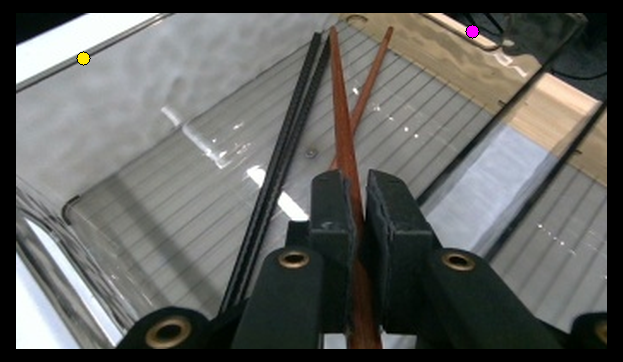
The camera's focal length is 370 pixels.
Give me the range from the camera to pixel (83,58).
Around 16.9 centimetres
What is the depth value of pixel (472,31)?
Around 25.3 centimetres
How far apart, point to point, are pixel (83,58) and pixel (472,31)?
Around 23.6 centimetres
